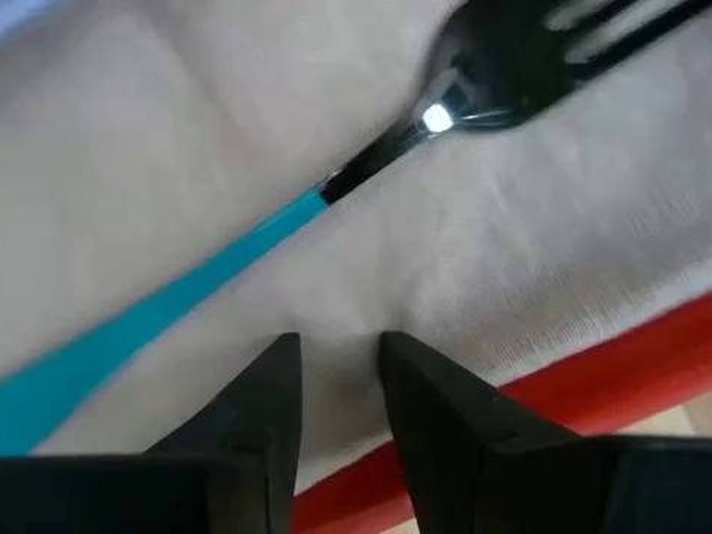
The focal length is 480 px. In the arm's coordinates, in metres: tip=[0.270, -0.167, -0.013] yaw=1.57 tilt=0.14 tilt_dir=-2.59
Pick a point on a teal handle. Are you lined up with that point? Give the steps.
Teal handle: at (6, 420)
Spot straight below the gripper: (343, 351)
Offset right in the image ≈ -0.072 m
Offset up in the image ≈ -0.013 m
Image right, in the arm's axes = (cos(yaw), sin(yaw)) = (cos(1.57), sin(1.57)) = (0.001, 1.000)
Image up, in the arm's axes = (-sin(yaw), cos(yaw)) = (-1.000, 0.001)
Move = offset right × image right + offset up × image up = -0.072 × (0.001, 1.000) + (-0.013) × (-1.000, 0.001) = (0.013, -0.072) m
Target = tip + move = (0.270, -0.167) + (0.013, -0.072) = (0.283, -0.239) m
Length of the move = √(0.013² + (-0.072)²) = 0.073 m
Lined up (within 0.02 m)? 0.073 ≥ 0.02, so no
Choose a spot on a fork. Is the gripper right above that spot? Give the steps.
Fork: at (503, 67)
Spot straight below the gripper: (343, 351)
Offset right in the image ≈ 0.026 m
Offset up in the image ≈ 0.058 m
Image right, in the arm's axes = (cos(yaw), sin(yaw)) = (cos(1.57), sin(1.57)) = (0.001, 1.000)
Image up, in the arm's axes = (-sin(yaw), cos(yaw)) = (-1.000, 0.001)
Move = offset right × image right + offset up × image up = 0.026 × (0.001, 1.000) + 0.058 × (-1.000, 0.001) = (-0.058, 0.026) m
Target = tip + move = (0.270, -0.167) + (-0.058, 0.026) = (0.212, -0.141) m
Length of the move = √((-0.058)² + 0.026²) = 0.064 m
Lined up (within 0.02 m)? 0.064 ≥ 0.02, so no
